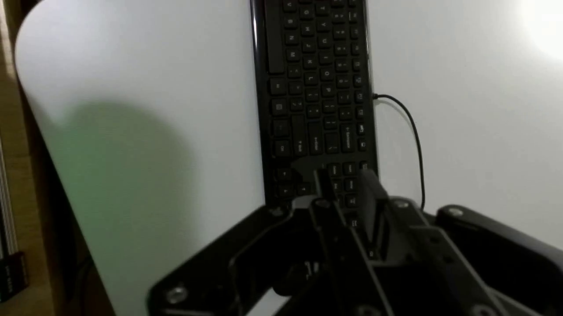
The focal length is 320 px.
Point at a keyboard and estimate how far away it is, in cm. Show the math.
Location: (313, 86)
Endpoints: (258, 109), (371, 101)
Apparent size = √((371 - 258)² + (109 - 101)²) = 113 px
Actual size ≈ 13.4 cm
Distance = focal length × actual size / apparent size = 320 × 13.4 / 113 = 37.9 cm
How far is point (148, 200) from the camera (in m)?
0.35
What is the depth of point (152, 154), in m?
0.35
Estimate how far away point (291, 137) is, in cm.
36.9
